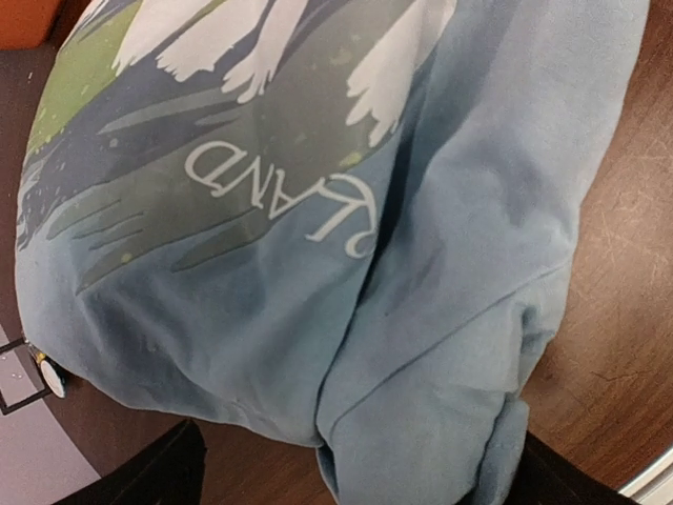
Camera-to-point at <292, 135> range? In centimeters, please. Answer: 10.9
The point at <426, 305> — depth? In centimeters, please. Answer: 9.4
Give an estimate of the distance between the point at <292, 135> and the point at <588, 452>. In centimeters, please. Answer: 18.2
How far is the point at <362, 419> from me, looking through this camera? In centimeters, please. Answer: 9.3
